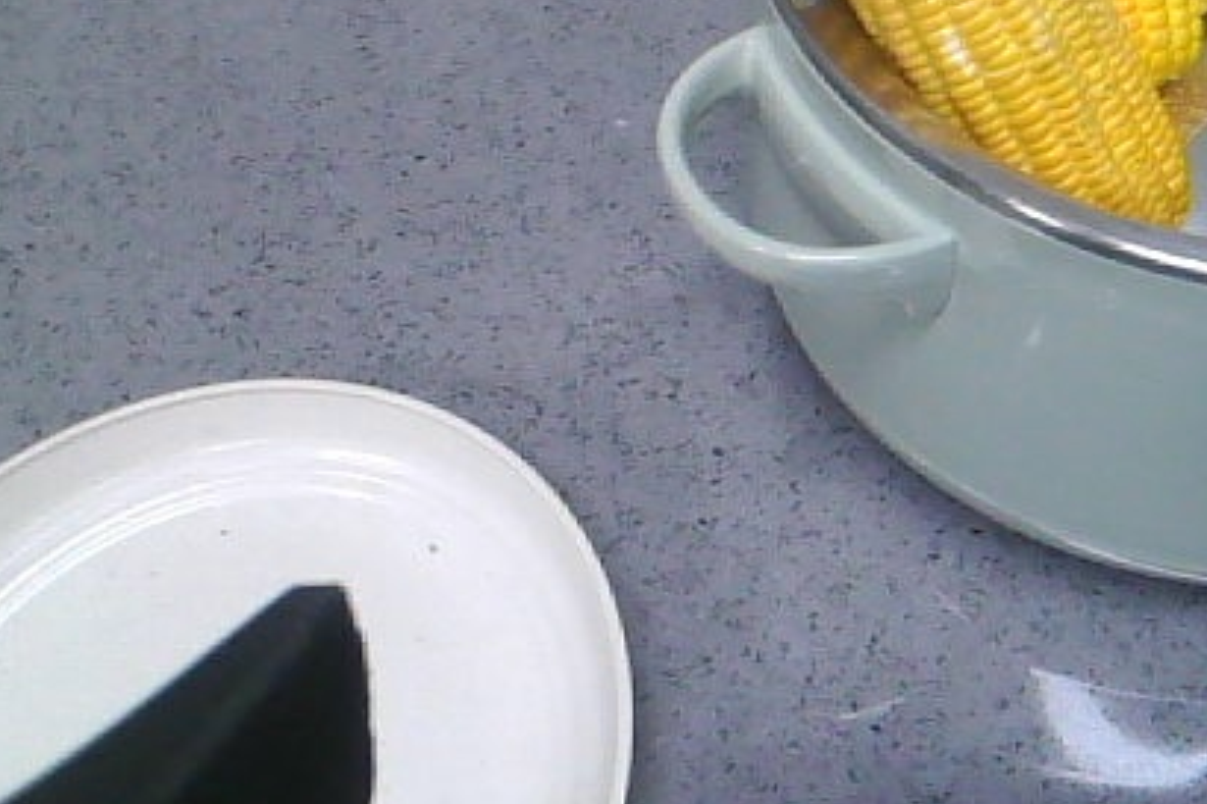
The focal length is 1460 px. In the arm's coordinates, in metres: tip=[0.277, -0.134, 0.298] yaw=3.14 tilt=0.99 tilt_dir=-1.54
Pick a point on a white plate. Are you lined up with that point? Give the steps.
White plate: at (186, 537)
Going straight down, the gripper lands: below the image
Gap right in the image ≈ -0.159 m
Gap up in the image ≈ 0.121 m
Image right, in the arm's axes = (cos(yaw), sin(yaw)) = (cos(3.14), sin(3.14)) = (-1.000, 0.002)
Image up, in the arm's axes = (-sin(yaw), cos(yaw)) = (-0.002, -1.000)
Move = gap right · image right + gap up · image up = -0.159 · (-1.000, 0.002) + 0.121 · (-0.002, -1.000) = (0.159, -0.121) m
Goal = tip + move = (0.277, -0.134) + (0.159, -0.121) = (0.436, -0.255) m
Distance to move = √(0.159² + (-0.121)²) = 0.200 m
Lined up (within 0.02 m)? 0.200 ≥ 0.02, so no
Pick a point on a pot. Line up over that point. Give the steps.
Pot: at (1128, 387)
Going straight down, the gripper lands: below the image
Gap right in the image ≈ 0.063 m
Gap up in the image ≈ 0.107 m
Image right, in the arm's axes = (cos(yaw), sin(yaw)) = (cos(3.14), sin(3.14)) = (-1.000, 0.002)
Image up, in the arm's axes = (-sin(yaw), cos(yaw)) = (-0.002, -1.000)
Move = gap right · image right + gap up · image up = 0.063 · (-1.000, 0.002) + 0.107 · (-0.002, -1.000) = (-0.063, -0.107) m
Goal = tip + move = (0.277, -0.134) + (-0.063, -0.107) = (0.214, -0.241) m
Distance to move = √((-0.063)² + (-0.107)²) = 0.124 m
Lined up already (within 0.02 m)? 0.124 ≥ 0.02, so no
